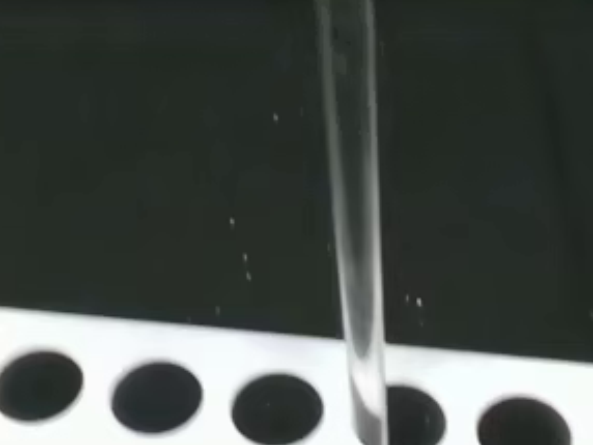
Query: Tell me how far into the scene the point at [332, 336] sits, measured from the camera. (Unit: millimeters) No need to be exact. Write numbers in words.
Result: Four hundred eight millimetres.
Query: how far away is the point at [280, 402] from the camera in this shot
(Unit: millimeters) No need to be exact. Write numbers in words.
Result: Three hundred five millimetres.
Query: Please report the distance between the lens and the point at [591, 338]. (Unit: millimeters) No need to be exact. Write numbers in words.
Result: Four hundred eight millimetres.
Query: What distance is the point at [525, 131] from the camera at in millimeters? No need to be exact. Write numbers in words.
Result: Four hundred sixty-five millimetres.
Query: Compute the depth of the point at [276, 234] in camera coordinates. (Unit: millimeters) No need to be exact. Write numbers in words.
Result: Four hundred thirty-four millimetres.
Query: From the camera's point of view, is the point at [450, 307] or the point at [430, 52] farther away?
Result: The point at [430, 52].
